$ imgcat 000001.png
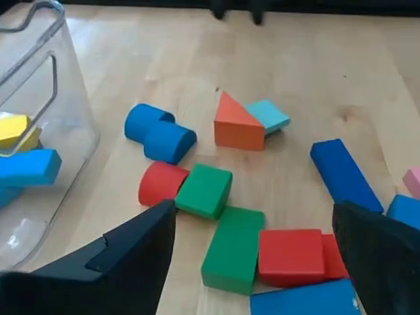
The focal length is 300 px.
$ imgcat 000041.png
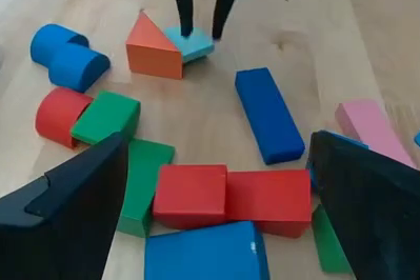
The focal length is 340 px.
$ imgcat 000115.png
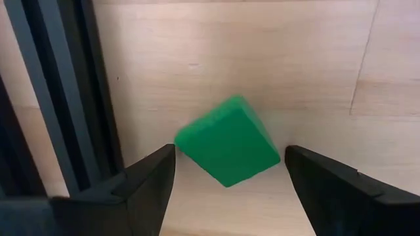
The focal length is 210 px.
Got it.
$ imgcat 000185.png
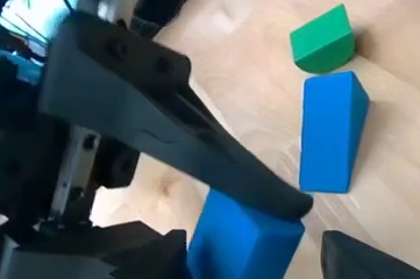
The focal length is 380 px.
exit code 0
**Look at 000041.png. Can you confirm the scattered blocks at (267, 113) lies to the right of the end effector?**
Yes

